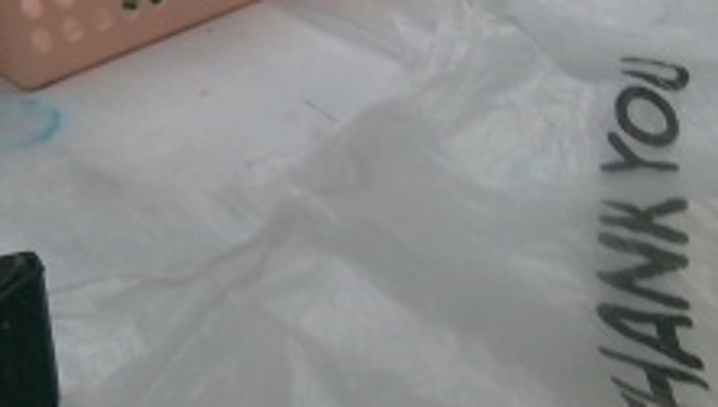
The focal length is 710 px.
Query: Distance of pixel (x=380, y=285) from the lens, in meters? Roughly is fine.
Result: 0.22 meters
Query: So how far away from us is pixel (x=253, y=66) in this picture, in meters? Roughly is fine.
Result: 0.33 meters
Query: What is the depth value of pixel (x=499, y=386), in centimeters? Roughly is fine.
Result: 19 centimeters
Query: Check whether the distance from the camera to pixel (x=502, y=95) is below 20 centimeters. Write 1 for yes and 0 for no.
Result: 0
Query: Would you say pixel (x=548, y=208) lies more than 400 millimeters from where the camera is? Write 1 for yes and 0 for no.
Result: 0
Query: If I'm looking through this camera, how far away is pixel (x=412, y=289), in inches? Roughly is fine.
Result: 8 inches
